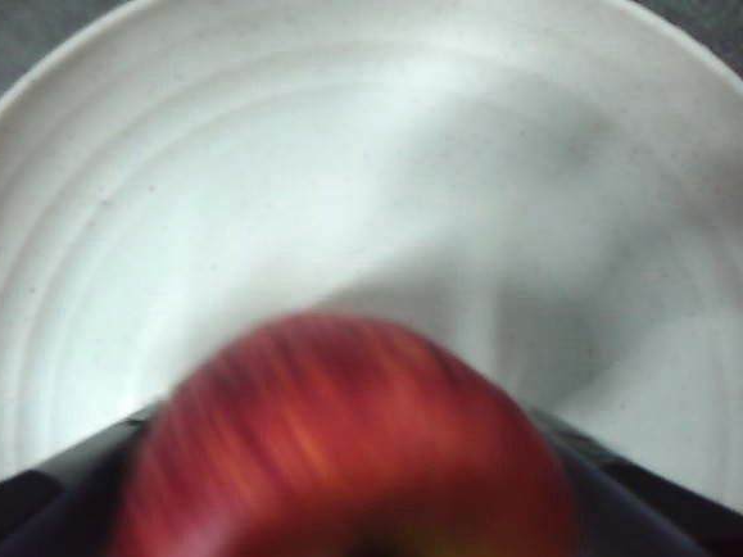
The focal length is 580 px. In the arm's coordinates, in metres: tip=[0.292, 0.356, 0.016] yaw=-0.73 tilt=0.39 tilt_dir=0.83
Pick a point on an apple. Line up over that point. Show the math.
Apple: at (345, 476)
Going straight down, the gripper lands at: (342, 418)
Offset right in the picture ≈ 0.000 m
Offset up in the picture ≈ 0.003 m
Picture right, in the arm's axes = (cos(yaw), sin(yaw)) = (cos(-0.73), sin(-0.73)) = (0.745, -0.667)
Picture up, in the arm's axes = (-sin(yaw), cos(yaw)) = (0.667, 0.745)
Move = offset right × picture right + offset up × picture up = 0.000 × (0.745, -0.667) + 0.003 × (0.667, 0.745) = (0.002, 0.002) m
New position = tip + move = (0.292, 0.356) + (0.002, 0.002) = (0.294, 0.358) m
Length of the move = √(0.002² + 0.002²) = 0.003 m
Already lined up (within 0.02 m)? 0.003 < 0.02, so yes
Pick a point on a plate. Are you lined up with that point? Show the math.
Plate: at (180, 193)
Going straight down, the gripper lands at: (342, 418)
Offset right in the picture ≈ -0.034 m
Offset up in the picture ≈ 0.049 m
Picture right, in the arm's axes = (cos(yaw), sin(yaw)) = (cos(-0.73), sin(-0.73)) = (0.745, -0.667)
Picture up, in the arm's axes = (-sin(yaw), cos(yaw)) = (0.667, 0.745)
Move = offset right × picture right + offset up × picture up = -0.034 × (0.745, -0.667) + 0.049 × (0.667, 0.745) = (0.007, 0.059) m
New position = tip + move = (0.292, 0.356) + (0.007, 0.059) = (0.299, 0.415) m
Length of the move = √(0.007² + 0.059²) = 0.059 m
Lined up (within 0.02 m)? 0.059 ≥ 0.02, so no
